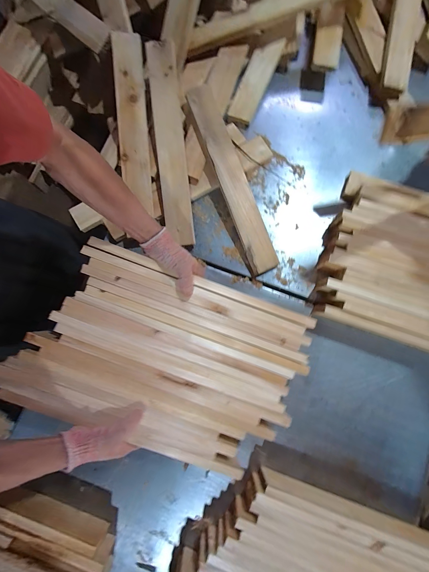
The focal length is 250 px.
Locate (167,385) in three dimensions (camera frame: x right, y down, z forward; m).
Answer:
(-0.096, 0.203, 0.502)

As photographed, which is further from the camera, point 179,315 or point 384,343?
point 384,343

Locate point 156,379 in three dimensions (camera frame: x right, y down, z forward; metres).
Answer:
(-0.117, 0.189, 0.501)

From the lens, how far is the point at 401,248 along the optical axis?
56.8 cm

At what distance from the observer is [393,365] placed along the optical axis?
1.952 ft

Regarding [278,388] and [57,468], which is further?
[278,388]

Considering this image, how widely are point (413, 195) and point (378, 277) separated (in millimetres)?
259

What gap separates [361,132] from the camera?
0.682 meters

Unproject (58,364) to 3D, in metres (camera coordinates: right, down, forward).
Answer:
(-0.313, 0.158, 0.495)

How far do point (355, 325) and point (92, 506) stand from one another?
75.1 cm

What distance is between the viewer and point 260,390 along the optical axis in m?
0.515

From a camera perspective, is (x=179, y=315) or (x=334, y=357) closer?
(x=179, y=315)

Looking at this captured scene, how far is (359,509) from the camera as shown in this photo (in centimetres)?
52.2

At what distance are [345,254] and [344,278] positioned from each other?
0.057 m

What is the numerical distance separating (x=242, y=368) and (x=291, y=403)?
0.166 metres

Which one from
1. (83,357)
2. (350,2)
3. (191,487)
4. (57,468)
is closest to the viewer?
(57,468)

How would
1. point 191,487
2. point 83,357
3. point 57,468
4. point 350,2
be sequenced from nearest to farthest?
point 57,468
point 83,357
point 191,487
point 350,2

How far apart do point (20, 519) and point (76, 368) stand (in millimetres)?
317

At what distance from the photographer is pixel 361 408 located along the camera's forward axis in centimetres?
57.5

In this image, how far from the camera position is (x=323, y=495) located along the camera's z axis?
1.742ft

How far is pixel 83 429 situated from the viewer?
46.6 centimetres

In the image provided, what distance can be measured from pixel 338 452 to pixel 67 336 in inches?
25.37

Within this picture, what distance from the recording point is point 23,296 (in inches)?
22.09
